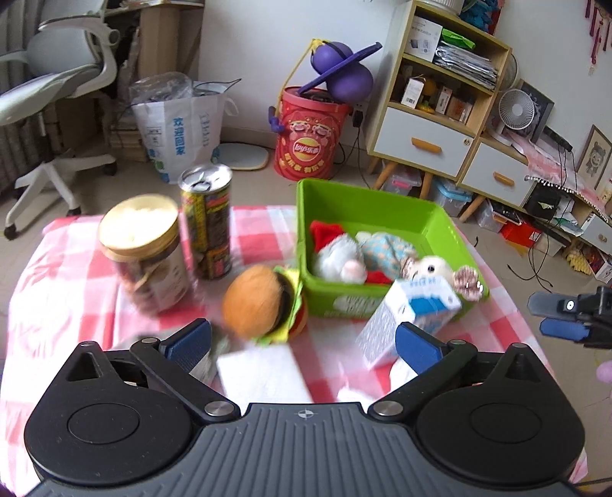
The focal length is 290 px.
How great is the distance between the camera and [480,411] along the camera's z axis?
0.052m

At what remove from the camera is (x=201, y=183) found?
0.259m

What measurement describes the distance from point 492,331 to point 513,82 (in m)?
1.205

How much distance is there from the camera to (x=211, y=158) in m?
1.070

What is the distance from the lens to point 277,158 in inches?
44.99

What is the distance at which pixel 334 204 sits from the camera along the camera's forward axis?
44.7 centimetres

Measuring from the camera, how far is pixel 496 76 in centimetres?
68.8

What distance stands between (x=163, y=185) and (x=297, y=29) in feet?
2.734

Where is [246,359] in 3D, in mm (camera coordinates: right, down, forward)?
(-53, 92, 246)

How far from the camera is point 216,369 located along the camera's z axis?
252 mm

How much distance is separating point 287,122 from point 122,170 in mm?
729

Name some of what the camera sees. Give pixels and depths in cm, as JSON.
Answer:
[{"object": "pale blue spotted plush", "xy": [386, 249], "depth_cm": 35.5}, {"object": "red-and-white plush", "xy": [337, 249], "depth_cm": 32.0}, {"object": "blue-and-white carton", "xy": [413, 310], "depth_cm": 22.4}, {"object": "pink-and-white checked cloth", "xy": [69, 290], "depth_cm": 27.7}, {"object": "bright green bin", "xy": [439, 221], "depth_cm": 44.8}, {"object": "orange-brown burger toy", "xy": [256, 301], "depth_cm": 24.7}]

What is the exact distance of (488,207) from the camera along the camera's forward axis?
1.121m

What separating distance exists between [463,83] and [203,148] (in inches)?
43.23

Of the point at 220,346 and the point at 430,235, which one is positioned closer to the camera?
the point at 220,346

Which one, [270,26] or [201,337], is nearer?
[201,337]

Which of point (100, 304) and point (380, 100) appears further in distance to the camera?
point (380, 100)

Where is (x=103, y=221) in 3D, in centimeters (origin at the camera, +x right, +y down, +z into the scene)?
(-19.8, -3.6, 22.9)
